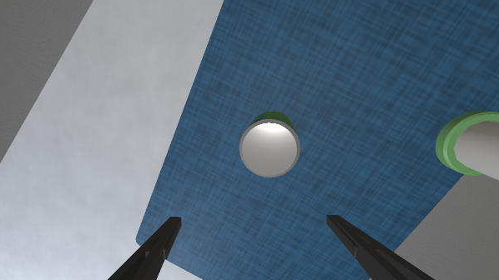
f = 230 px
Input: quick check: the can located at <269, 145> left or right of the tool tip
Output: Going by the photo, right.
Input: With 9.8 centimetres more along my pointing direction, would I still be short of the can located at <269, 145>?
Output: Yes.
